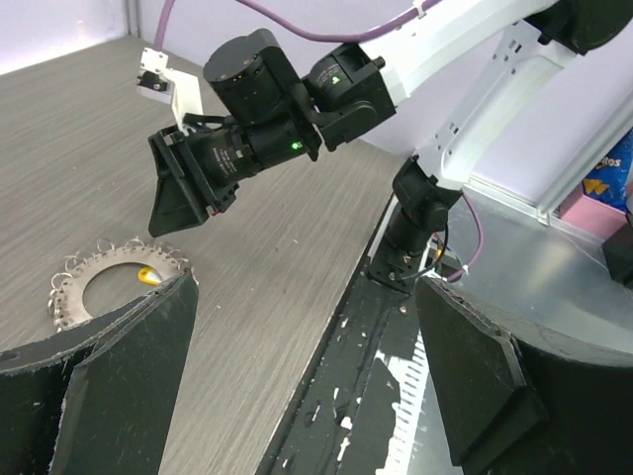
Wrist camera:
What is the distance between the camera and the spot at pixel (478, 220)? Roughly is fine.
28 in
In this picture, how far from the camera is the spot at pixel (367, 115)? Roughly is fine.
14 in
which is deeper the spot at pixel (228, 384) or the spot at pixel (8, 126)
the spot at pixel (8, 126)
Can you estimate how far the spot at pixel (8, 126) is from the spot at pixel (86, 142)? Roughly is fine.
4 in
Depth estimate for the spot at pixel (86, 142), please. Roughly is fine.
24 in
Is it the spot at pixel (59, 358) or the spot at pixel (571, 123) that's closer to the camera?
the spot at pixel (59, 358)
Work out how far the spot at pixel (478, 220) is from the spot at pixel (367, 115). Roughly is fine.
17 in
